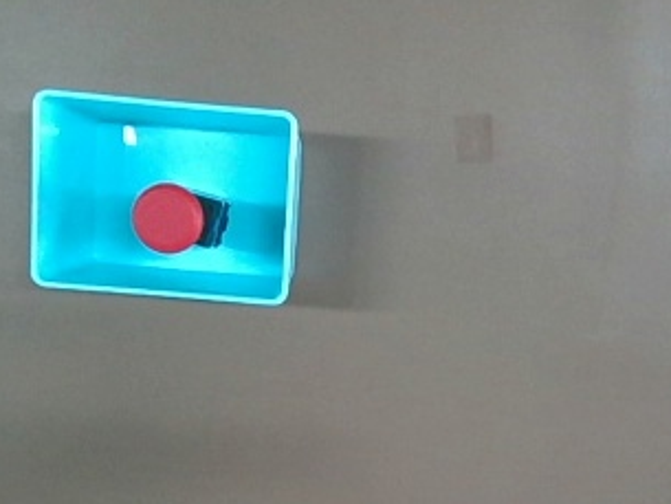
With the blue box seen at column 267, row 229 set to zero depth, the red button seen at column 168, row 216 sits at -2.9 inches.
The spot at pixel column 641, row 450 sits 21.6 inches from the camera.
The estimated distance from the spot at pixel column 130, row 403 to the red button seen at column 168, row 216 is 6.1 inches.
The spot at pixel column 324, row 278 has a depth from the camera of 22.1 inches.
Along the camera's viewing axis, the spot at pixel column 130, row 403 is 22.8 inches out.
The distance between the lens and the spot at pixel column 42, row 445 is 23.1 inches.
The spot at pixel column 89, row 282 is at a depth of 20.2 inches.
